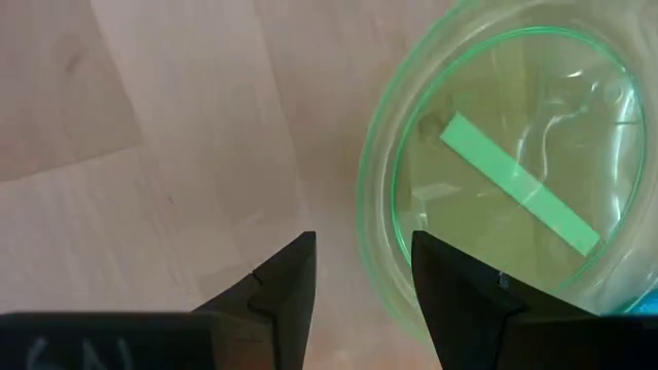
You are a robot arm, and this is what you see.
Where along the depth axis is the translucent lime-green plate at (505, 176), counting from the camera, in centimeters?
Roughly 14.0 centimeters
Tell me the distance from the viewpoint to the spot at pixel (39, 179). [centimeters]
Roughly 10.6 centimeters
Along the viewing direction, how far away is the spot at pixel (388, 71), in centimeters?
Roughly 12.0 centimeters
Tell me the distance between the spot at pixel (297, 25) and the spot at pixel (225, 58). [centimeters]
Roughly 2.6 centimeters
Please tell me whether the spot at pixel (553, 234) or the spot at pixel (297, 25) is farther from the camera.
The spot at pixel (553, 234)
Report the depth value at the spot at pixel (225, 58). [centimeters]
Roughly 10.8 centimeters
